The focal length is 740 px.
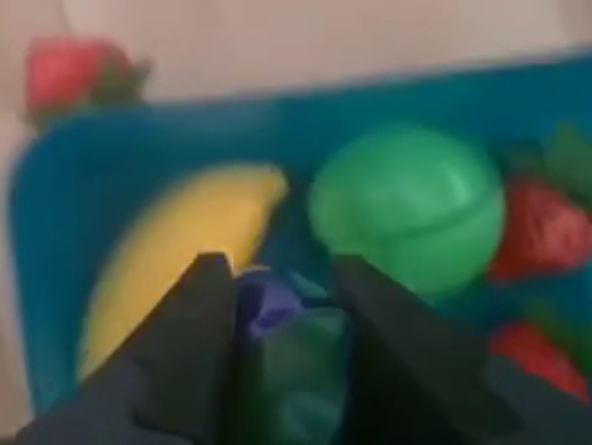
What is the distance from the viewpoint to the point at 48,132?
157 mm

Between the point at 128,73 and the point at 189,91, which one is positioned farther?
the point at 189,91

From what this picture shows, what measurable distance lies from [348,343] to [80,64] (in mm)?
138

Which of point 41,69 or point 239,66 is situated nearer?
point 41,69

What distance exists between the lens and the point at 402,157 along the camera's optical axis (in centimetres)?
20.3

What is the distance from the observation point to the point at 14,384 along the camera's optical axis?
208mm

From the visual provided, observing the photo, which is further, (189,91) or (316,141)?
(189,91)

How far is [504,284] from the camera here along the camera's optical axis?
0.778 feet

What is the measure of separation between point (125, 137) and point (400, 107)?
0.237 ft

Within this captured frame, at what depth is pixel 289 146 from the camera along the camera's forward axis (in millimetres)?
196

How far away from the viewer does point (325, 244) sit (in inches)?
8.30

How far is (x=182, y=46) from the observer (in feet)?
0.767

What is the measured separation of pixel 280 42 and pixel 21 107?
8.7 cm

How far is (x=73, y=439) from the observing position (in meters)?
0.057

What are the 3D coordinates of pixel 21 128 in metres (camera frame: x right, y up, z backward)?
(-0.085, 0.029, -0.217)

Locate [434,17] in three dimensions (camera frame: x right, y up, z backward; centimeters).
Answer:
(4.7, 7.1, -25.9)
